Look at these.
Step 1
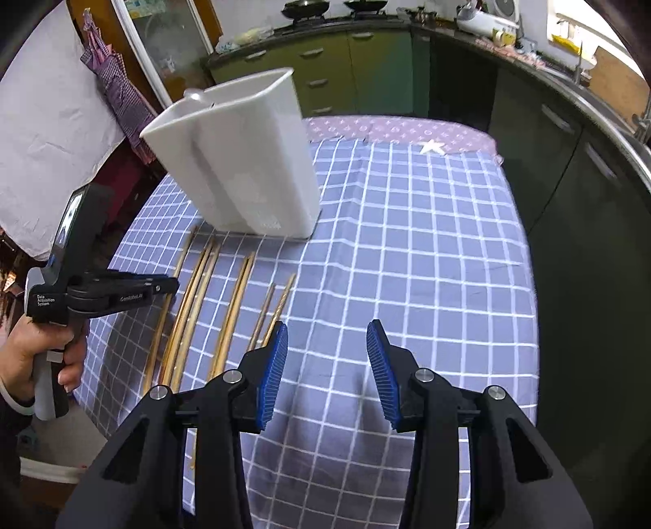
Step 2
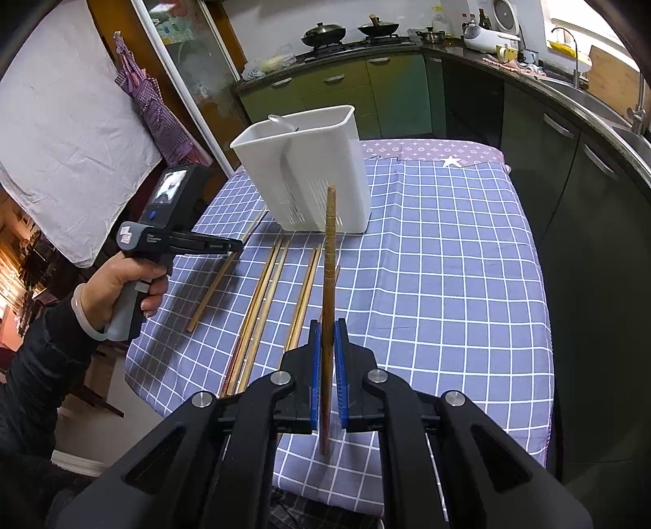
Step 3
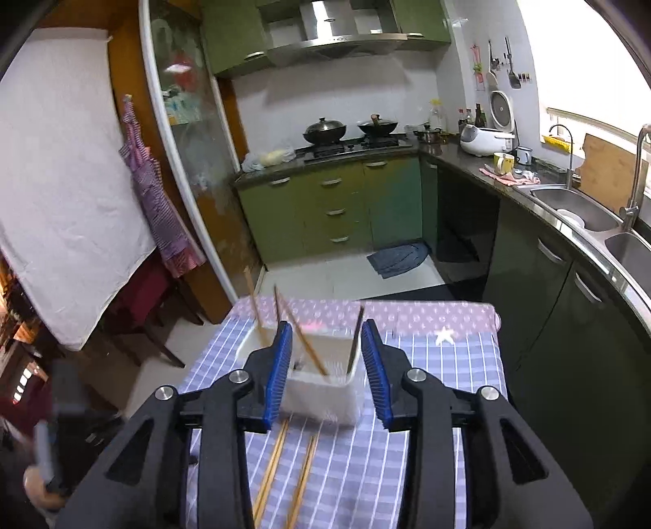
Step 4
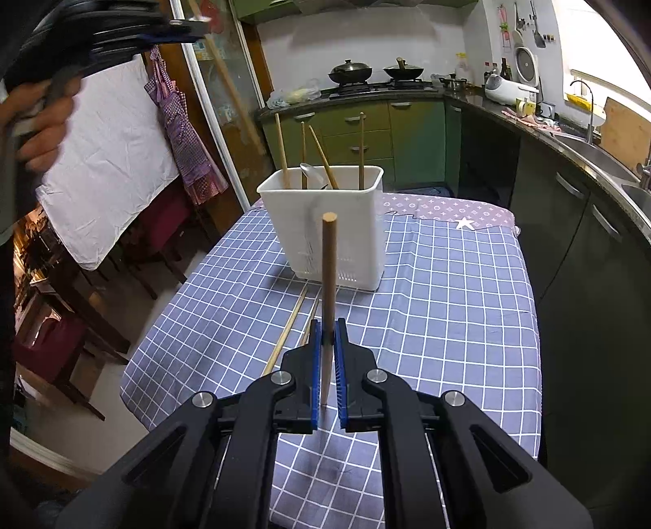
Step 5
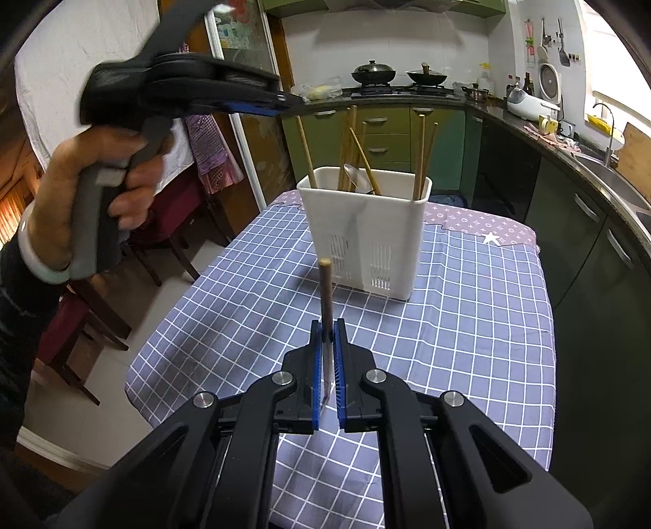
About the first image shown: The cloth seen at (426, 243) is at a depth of 23.1 centimetres.
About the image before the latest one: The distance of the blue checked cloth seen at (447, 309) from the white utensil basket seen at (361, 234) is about 15.3 centimetres.
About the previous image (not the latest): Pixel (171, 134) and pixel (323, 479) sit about 143.0 centimetres from each other.
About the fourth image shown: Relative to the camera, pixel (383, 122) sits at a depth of 144.4 centimetres.
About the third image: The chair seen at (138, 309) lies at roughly 110.0 centimetres from the camera.
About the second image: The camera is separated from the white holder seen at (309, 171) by 26.0 centimetres.
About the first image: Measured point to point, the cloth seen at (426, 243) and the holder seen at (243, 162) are 18.1 centimetres apart.
